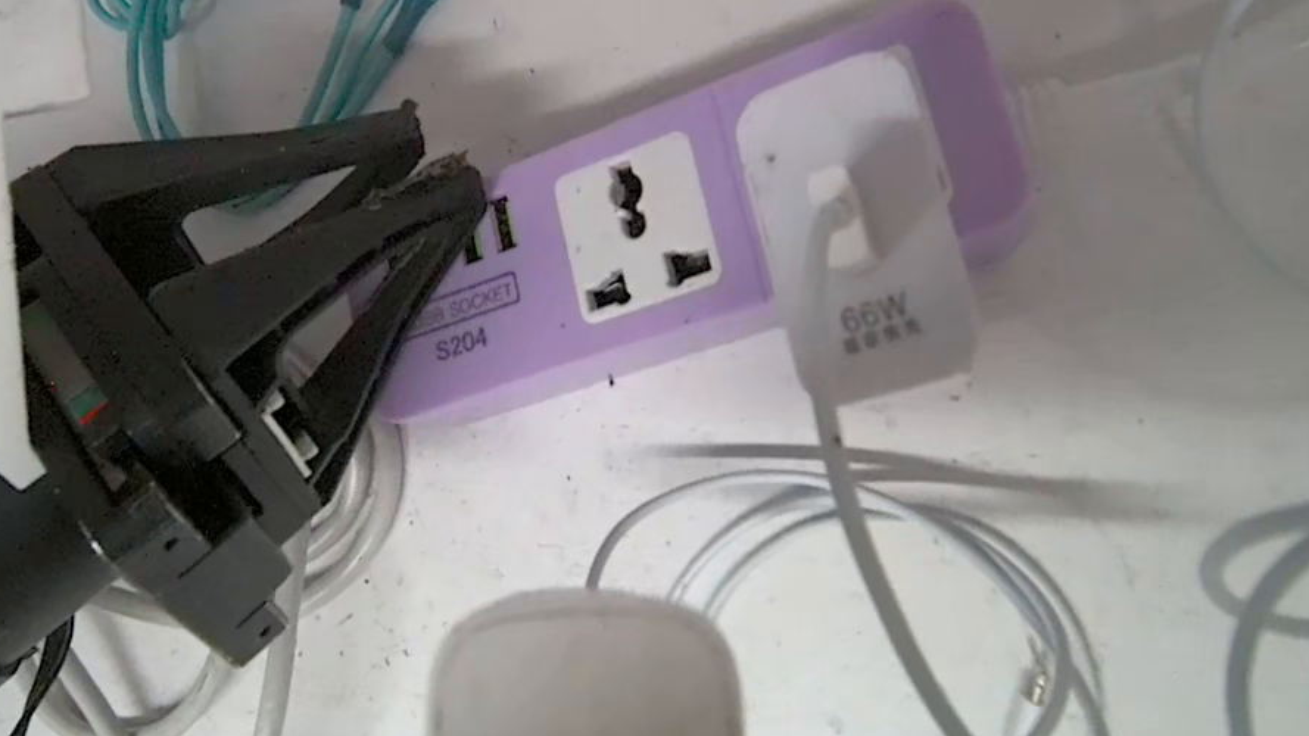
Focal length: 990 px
To guard the purple power strip against a sideways collision with the white plug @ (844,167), on which side of the purple power strip should a bumper go, right or left?
Answer: right
To move the view from the white plug over to the purple power strip, should the frame pan left or right?
Answer: left
A robot ignoring depth compares the image sizes of the white plug and the purple power strip. Would it overestimate or underestimate the true size of the purple power strip relative to the white plug?
Answer: underestimate
